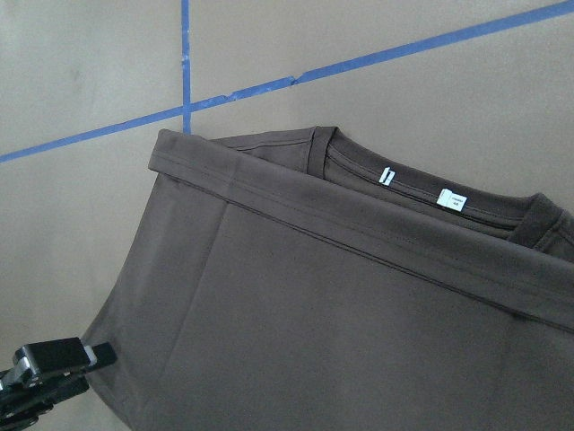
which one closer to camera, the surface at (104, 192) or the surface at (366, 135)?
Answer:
The surface at (366, 135)
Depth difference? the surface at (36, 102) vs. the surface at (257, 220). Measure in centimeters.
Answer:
Roughly 16.9 centimeters
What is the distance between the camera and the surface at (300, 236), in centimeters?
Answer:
Roughly 37.0 centimeters
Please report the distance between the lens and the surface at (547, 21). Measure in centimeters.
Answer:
Roughly 31.5 centimeters
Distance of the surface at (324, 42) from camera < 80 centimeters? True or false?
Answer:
True
